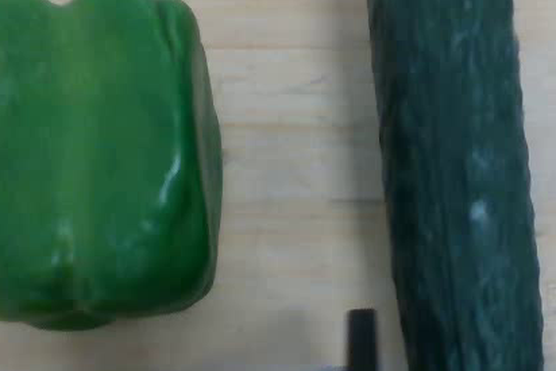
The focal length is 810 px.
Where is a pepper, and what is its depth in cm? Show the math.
Position in the image: (76, 122)
Edge pixels: (66, 6), (90, 326)
Apparent size = sqrt((90 - 66)^2 + (326 - 6)^2) = 321 px
True size ≈ 7.3 cm
Depth = focal length * true size / apparent size = 810 * 7.3 / 321 = 18.4 cm
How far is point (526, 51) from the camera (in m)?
0.238
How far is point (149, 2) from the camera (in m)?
0.185
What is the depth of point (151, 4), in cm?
18.5
